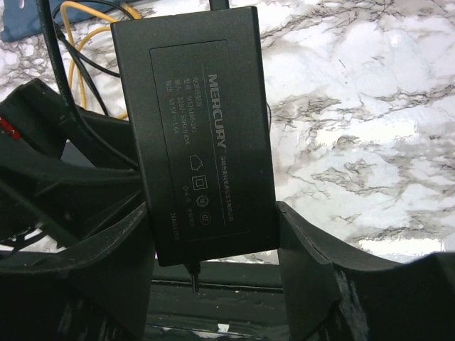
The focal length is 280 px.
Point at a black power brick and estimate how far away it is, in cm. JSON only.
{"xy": [195, 128], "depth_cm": 11.5}
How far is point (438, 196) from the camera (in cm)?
31.6
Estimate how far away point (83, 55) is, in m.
0.449
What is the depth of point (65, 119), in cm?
22.0
